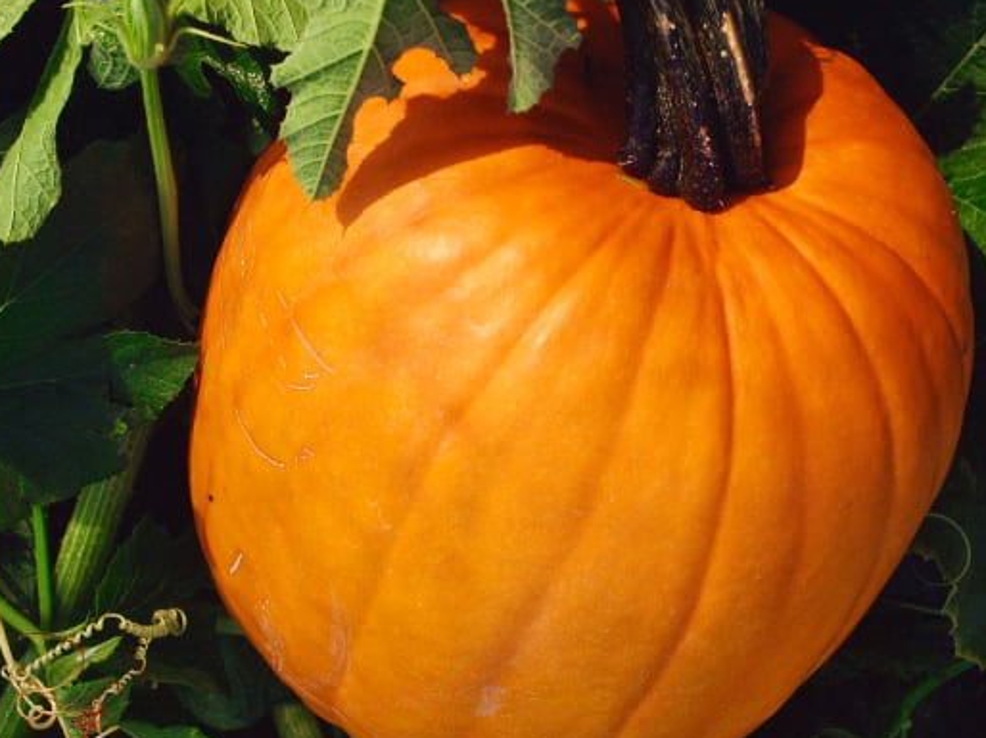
the depth at the orange pumpkin at pixel <576, 415> (centimeters)?
I'd say 81.2 centimeters.
I'm curious how wide the orange pumpkin at pixel <576, 415> is. (in centimeters)
27.8 centimeters wide.
How much distance separates the camera from the plant stem at pixel <71, 602> (centimeters)?
Somewhere near 95.4 centimeters.
